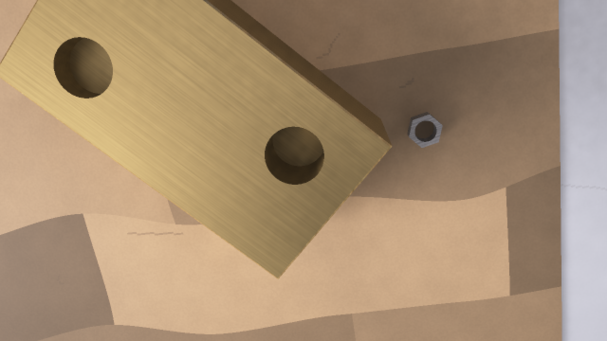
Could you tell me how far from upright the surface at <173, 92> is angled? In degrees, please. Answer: 90
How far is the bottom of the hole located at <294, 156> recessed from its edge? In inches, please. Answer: 0.7
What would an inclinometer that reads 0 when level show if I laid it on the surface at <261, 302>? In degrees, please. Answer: 0
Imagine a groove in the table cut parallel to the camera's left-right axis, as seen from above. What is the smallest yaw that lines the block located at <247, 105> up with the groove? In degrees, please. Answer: 38
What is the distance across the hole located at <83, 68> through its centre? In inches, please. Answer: 0.6
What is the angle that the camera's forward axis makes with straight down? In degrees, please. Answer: 16
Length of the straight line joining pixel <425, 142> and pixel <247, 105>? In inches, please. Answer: 2.5
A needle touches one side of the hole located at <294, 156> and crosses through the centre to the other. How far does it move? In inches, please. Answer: 0.6
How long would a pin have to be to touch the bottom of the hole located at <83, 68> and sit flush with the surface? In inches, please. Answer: 0.4
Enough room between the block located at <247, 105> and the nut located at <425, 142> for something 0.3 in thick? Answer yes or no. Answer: yes
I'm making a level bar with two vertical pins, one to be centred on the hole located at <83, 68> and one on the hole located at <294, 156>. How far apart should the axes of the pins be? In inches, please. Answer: 2.3
